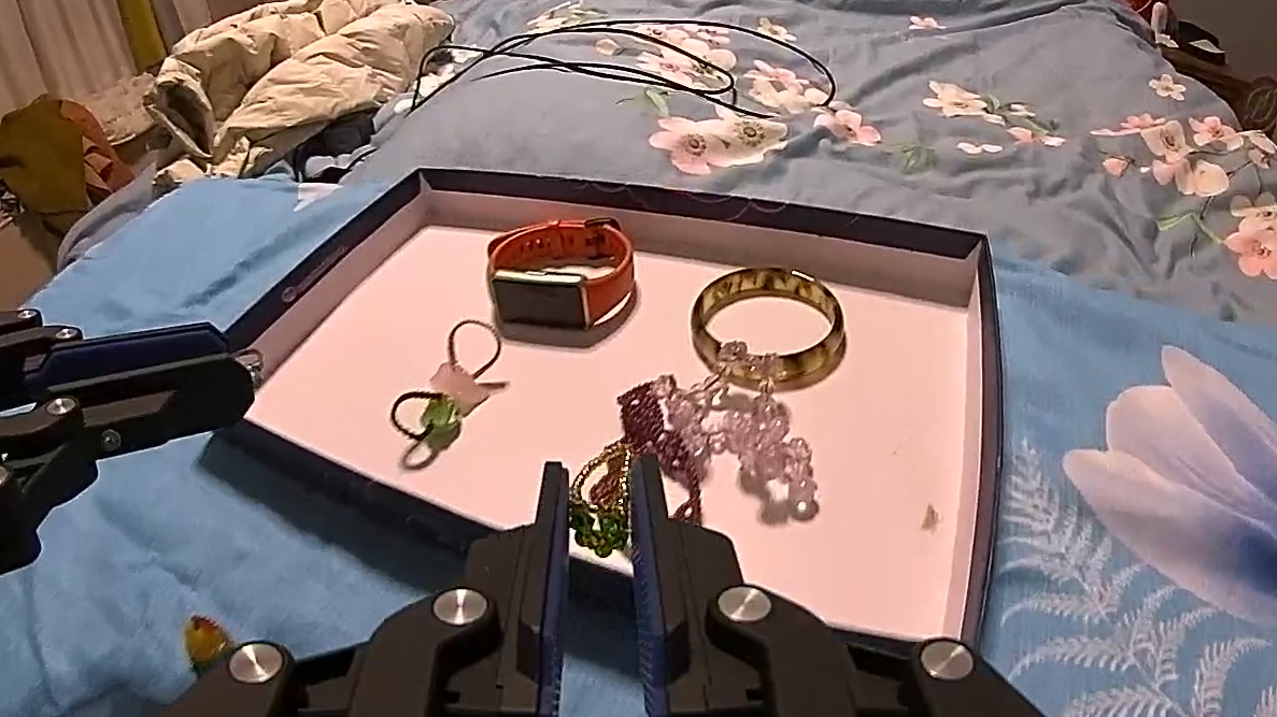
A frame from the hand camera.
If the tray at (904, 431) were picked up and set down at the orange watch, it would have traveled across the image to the left.
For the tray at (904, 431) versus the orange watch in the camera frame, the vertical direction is down.
